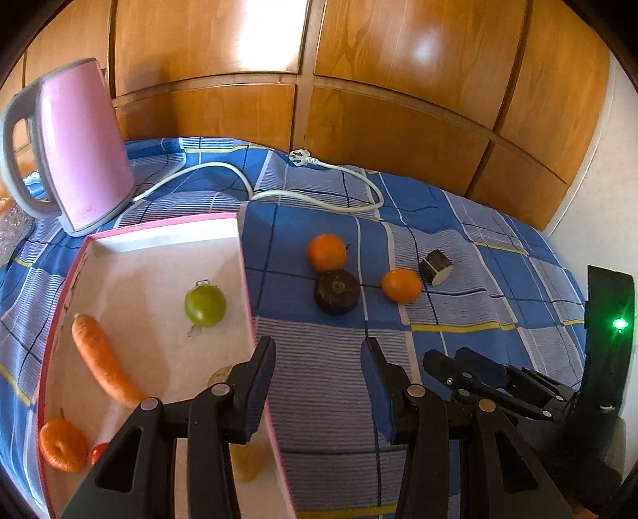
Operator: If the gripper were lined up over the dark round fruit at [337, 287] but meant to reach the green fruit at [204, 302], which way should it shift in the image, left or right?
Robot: left
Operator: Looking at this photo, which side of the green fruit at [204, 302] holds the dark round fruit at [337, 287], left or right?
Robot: right
